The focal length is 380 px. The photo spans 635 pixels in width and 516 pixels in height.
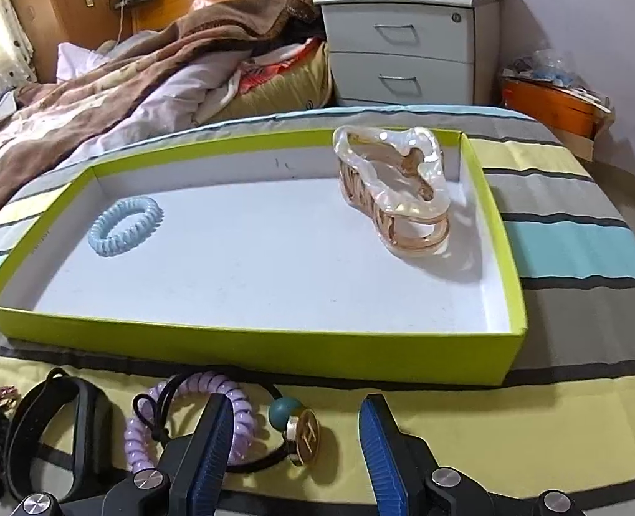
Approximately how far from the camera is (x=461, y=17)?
68.9 centimetres

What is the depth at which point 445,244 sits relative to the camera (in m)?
0.19

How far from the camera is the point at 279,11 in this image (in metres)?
0.97

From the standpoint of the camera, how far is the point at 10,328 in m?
0.16

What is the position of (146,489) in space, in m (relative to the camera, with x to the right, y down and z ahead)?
(-0.036, 0.048, 0.064)

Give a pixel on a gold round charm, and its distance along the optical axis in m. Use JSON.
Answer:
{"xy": [310, 435], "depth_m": 0.118}

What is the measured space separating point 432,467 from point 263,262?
0.448 feet

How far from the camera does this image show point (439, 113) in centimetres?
31.6

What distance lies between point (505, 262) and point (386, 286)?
2.21 inches

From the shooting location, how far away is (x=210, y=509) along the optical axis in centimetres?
7.3

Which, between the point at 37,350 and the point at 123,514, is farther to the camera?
the point at 37,350

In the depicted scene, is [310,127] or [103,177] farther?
[310,127]

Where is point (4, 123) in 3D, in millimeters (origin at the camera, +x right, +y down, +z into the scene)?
(-1492, -734, 1329)

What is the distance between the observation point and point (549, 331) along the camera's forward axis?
0.467ft

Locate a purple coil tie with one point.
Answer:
(196, 420)

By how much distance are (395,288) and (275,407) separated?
3.04 inches

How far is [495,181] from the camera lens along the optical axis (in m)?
0.23

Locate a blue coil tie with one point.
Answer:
(126, 225)

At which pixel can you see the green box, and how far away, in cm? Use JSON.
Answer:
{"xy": [246, 343], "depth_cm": 12.8}

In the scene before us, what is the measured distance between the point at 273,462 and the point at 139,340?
7.2 cm

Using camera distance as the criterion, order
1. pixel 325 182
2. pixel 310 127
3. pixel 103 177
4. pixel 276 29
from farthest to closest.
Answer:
pixel 276 29 → pixel 310 127 → pixel 103 177 → pixel 325 182
